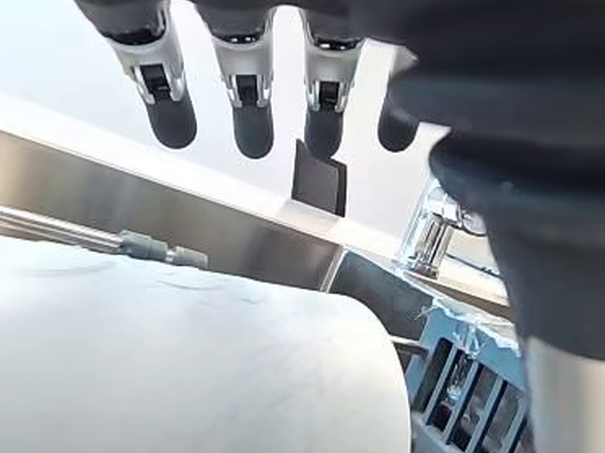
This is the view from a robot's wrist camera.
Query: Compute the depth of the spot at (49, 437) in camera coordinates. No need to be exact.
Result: 8 cm.
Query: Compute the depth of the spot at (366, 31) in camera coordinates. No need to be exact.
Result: 6 cm.
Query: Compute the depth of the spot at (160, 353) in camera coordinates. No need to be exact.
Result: 9 cm.
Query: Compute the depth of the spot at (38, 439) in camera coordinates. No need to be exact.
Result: 8 cm.
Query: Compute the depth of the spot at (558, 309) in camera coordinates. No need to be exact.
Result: 7 cm.
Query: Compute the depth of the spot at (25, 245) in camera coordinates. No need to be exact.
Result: 10 cm.
